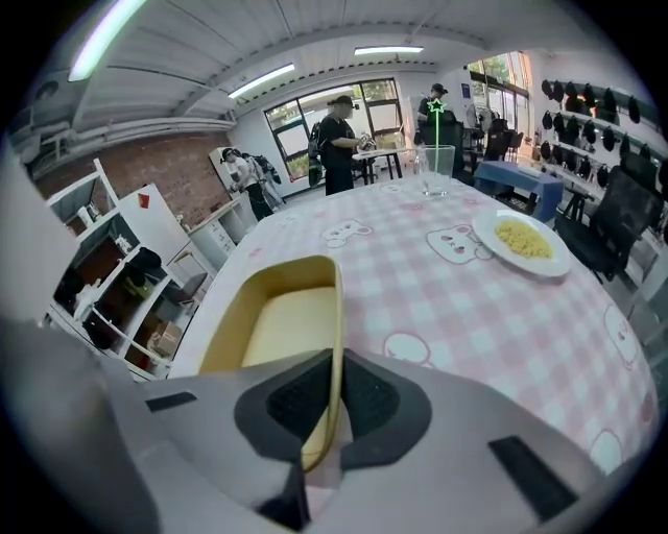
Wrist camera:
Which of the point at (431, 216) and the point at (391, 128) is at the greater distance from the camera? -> The point at (391, 128)
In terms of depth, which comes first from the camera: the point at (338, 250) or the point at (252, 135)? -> The point at (338, 250)
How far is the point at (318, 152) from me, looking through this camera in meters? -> 1.60 m
